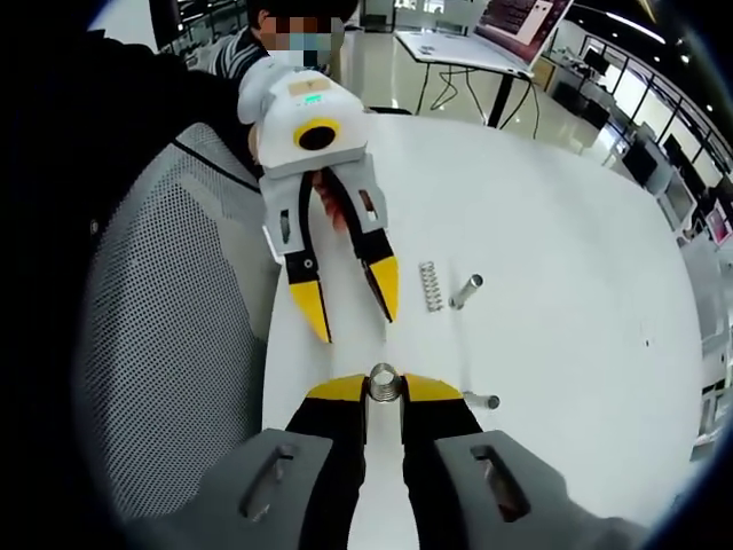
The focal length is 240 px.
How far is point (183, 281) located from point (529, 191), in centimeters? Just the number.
48.2

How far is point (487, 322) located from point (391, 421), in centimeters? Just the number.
14.0

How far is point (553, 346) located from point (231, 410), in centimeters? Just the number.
36.0

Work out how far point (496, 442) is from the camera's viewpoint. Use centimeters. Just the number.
4.9

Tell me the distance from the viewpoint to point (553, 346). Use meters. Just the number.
0.220

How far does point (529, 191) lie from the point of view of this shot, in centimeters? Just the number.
33.5

